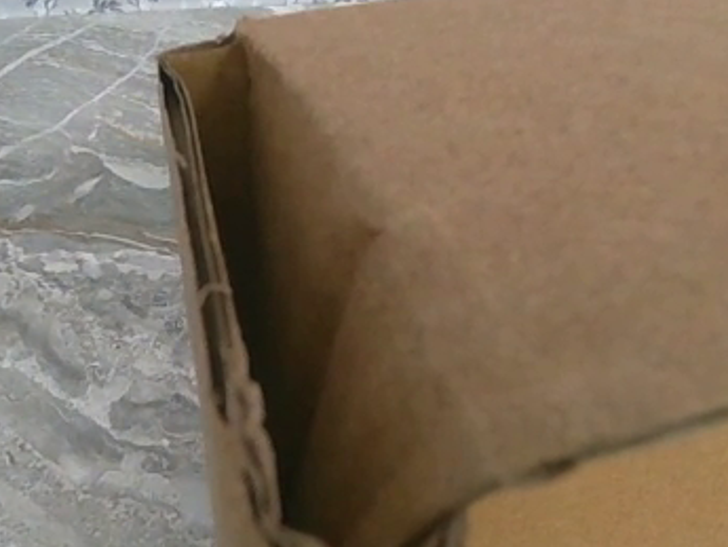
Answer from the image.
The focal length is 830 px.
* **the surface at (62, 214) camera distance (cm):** 27
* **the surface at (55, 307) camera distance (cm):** 25
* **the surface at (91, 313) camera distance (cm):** 25
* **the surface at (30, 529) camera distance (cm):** 20
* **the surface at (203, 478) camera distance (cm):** 22
